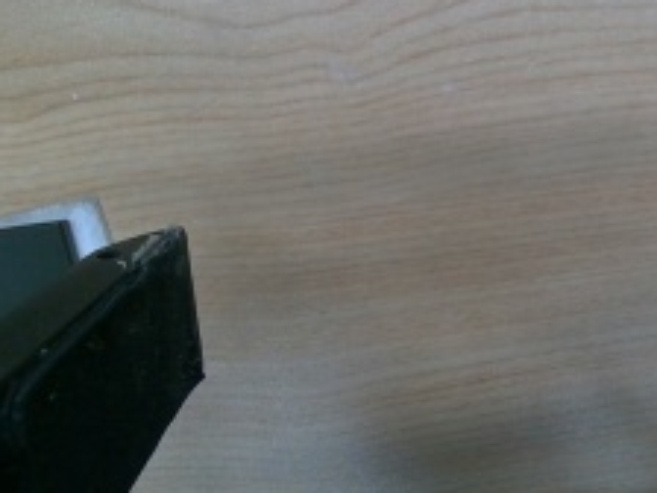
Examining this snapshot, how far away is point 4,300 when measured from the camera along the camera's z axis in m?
0.128

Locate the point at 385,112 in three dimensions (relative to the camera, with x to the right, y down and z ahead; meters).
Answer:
(0.010, -0.023, 0.110)

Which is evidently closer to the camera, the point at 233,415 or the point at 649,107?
the point at 649,107

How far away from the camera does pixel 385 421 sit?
123 mm

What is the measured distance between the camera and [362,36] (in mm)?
108

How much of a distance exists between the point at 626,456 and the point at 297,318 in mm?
69

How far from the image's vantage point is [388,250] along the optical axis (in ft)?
0.379

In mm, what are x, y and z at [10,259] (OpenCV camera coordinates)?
(-56, 2, 126)

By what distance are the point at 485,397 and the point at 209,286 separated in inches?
2.19

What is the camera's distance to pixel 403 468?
0.409 feet

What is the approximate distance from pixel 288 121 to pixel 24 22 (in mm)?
46

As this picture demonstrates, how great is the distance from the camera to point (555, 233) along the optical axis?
0.110m

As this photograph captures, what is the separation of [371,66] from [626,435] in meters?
0.085

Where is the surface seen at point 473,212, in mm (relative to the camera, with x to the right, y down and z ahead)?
(26, -6, 111)

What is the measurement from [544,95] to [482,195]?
0.020 meters

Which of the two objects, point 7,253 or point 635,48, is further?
point 7,253

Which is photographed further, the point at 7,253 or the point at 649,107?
the point at 7,253

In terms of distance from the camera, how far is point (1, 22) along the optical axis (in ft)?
0.385

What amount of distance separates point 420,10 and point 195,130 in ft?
0.145

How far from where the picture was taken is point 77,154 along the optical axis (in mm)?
121

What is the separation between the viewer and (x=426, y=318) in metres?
0.117
